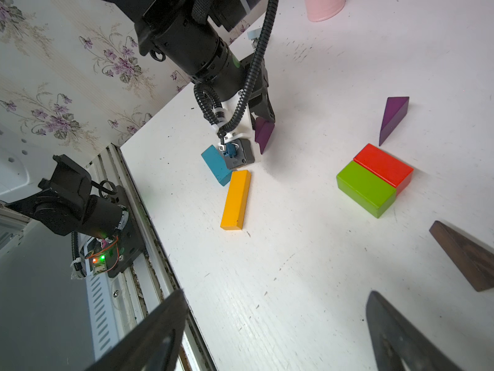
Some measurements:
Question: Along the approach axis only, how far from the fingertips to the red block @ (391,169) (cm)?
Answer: It's 15.9 centimeters.

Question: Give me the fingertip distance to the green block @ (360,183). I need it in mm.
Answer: About 190 millimeters from the green block @ (360,183).

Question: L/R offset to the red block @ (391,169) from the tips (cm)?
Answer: About 13.7 centimeters right.

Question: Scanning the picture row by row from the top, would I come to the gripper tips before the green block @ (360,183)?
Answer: No.

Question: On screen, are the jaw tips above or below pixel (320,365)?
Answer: In the frame, the jaw tips are above pixel (320,365).

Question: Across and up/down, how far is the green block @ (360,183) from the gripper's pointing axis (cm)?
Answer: It's 10.4 centimeters right and 2.1 centimeters down in the gripper's frame.

